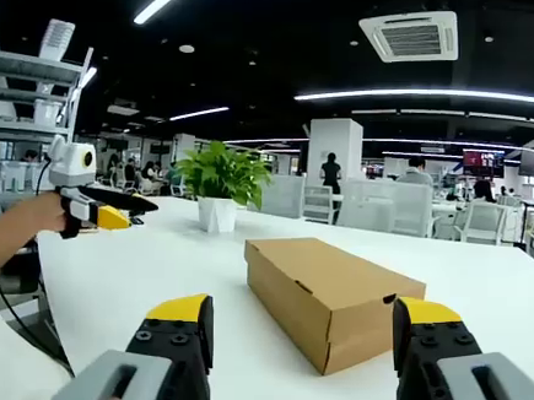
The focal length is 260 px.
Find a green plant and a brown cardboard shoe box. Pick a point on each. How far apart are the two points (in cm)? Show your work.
Green plant: at (217, 172), depth: about 86.6 cm
Brown cardboard shoe box: at (329, 296), depth: about 25.9 cm
Gap in the image plane: about 34.1 cm
Depth gap = 86.6 - 25.9 = 60.7 cm
Straight-line distance = sqrt(gap in the image plane^2 + depth gap^2) = sqrt(34.1^2 + 60.7^2) = 69.6 cm
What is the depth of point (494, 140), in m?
4.595
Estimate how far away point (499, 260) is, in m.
0.639
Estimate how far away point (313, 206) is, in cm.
371.0
